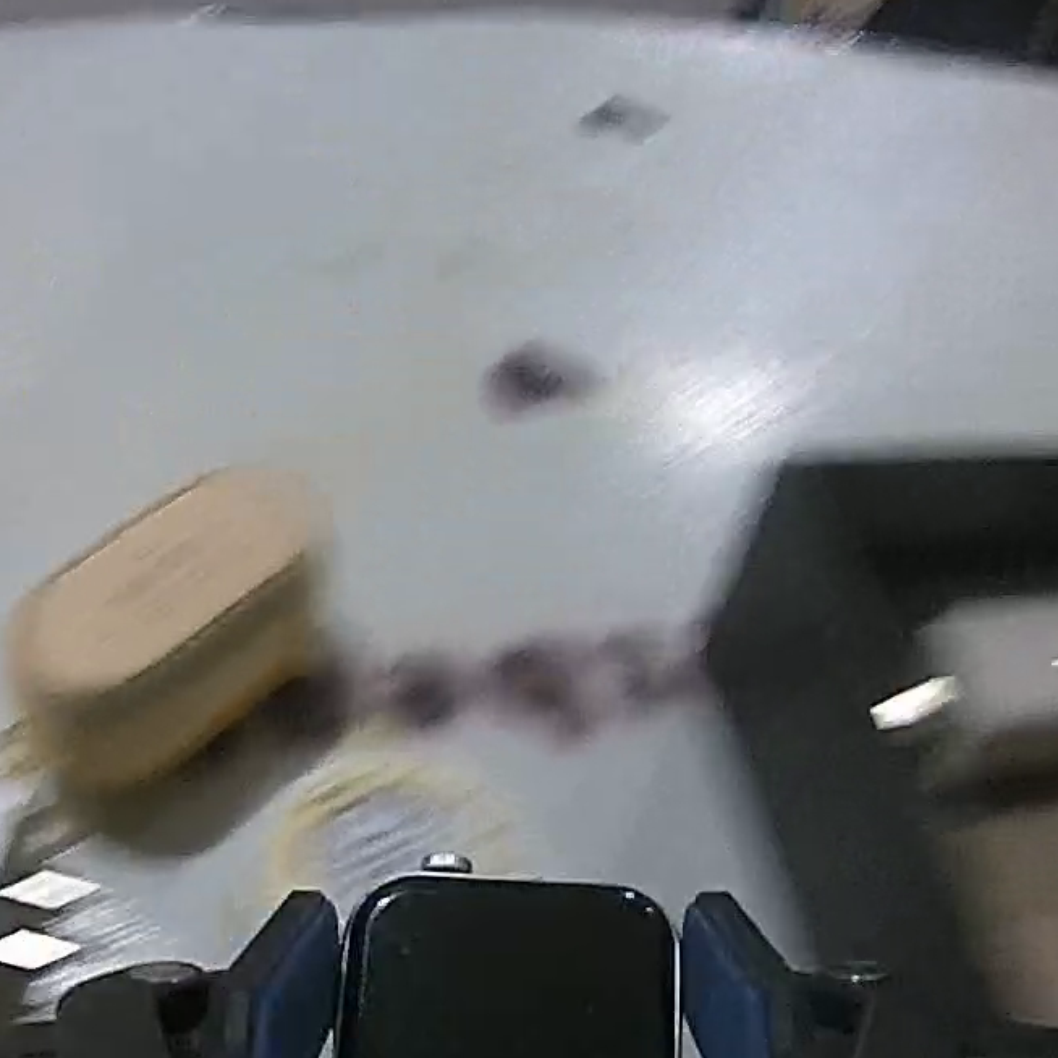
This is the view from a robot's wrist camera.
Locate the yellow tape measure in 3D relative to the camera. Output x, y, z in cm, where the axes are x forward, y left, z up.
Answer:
(22.9, 2.2, -3.3)
